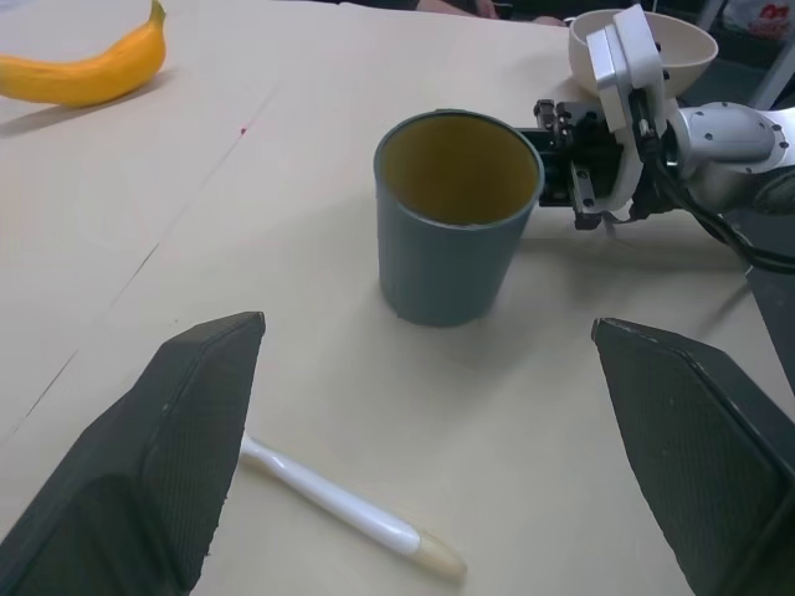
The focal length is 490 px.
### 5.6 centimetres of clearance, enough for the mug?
No.

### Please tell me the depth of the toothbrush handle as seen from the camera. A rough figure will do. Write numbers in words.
Twenty-two centimetres.

